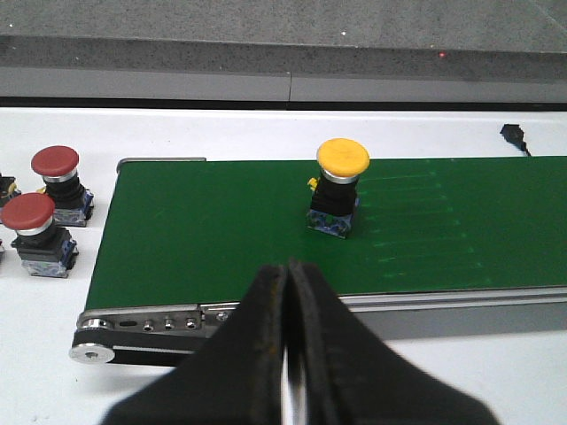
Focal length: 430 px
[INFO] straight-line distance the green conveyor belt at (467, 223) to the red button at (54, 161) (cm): 35.9
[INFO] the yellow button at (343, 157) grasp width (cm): 3.7
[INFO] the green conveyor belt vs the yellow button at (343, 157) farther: green conveyor belt
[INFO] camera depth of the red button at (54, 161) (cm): 37.9
